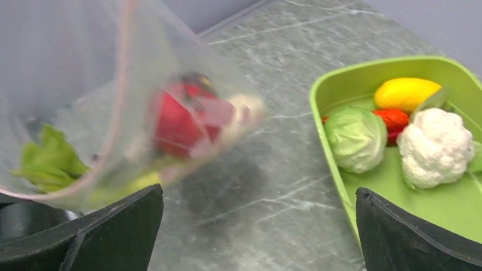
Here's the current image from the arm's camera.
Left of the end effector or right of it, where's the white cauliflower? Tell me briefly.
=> Compared with the jaws, the white cauliflower is off to the right.
